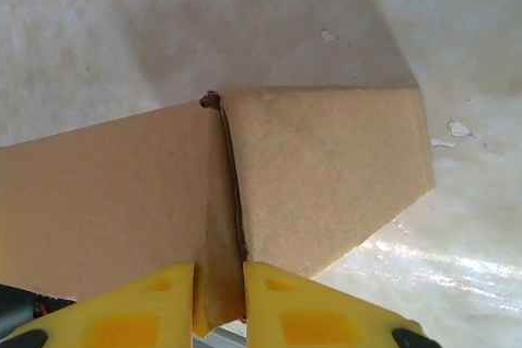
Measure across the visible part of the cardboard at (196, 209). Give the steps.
Actual size ≈ 4.8 cm
Opposite edges: (171, 107), (225, 321)
Size in pixels = √((225 − 171)² + (321 − 107)²) = 221 px
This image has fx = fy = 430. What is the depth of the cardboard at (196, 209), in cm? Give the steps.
Depth = focal length × actual size ÷ size in pixels = 430 × 4.8 ÷ 221 = 9.3 cm
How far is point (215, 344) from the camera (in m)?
0.308
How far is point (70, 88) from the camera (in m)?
0.407
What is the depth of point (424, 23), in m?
0.204
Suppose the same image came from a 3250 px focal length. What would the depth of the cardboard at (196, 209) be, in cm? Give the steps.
Depth = focal length × actual size ÷ size in pixels = 3250 × 4.8 ÷ 221 = 70.6 cm
